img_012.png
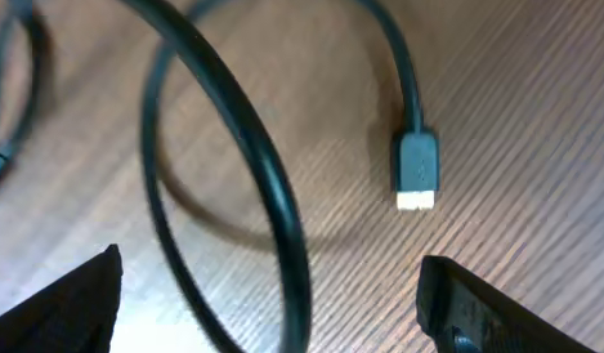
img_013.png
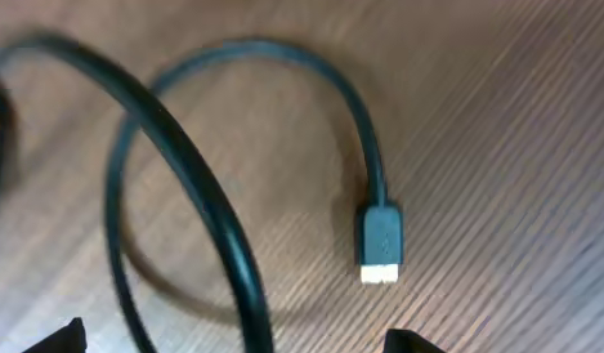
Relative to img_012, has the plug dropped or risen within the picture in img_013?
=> Dropped.
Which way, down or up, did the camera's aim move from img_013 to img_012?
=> Down.
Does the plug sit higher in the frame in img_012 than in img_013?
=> Yes.
